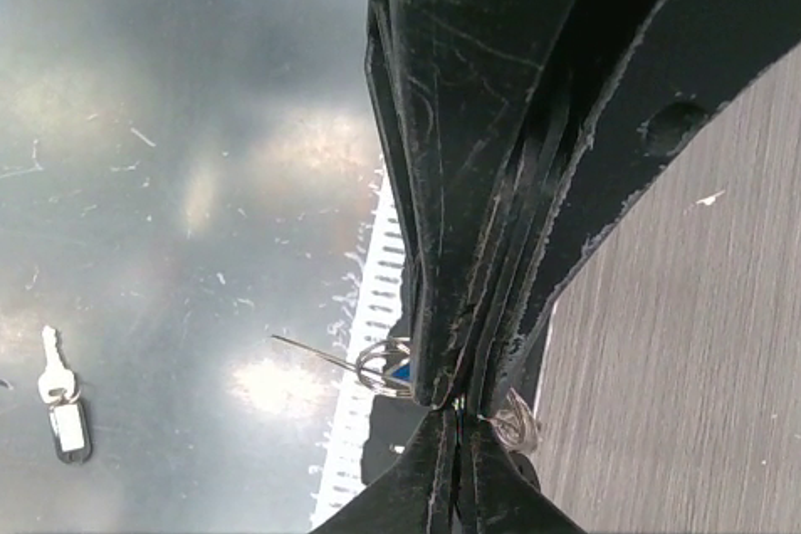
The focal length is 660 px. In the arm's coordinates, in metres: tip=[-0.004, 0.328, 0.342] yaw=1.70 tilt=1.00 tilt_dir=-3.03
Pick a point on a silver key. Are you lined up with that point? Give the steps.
Silver key: pixel (57, 387)
Spot straight below the gripper: (453, 429)
Offset right in the picture ≈ -0.280 m
Offset up in the picture ≈ 0.027 m
Picture right, in the arm's axes = (cos(yaw), sin(yaw)) = (cos(1.70), sin(1.70)) = (-0.129, 0.992)
Picture up, in the arm's axes = (-sin(yaw), cos(yaw)) = (-0.992, -0.129)
Move = offset right × picture right + offset up × picture up = -0.280 × (-0.129, 0.992) + 0.027 × (-0.992, -0.129) = (0.009, -0.281) m
Goal = tip + move = (-0.004, 0.328) + (0.009, -0.281) = (0.005, 0.047) m
Length of the move = √(0.009² + (-0.281)²) = 0.281 m
Lined up (within 0.02 m)? 0.281 ≥ 0.02, so no
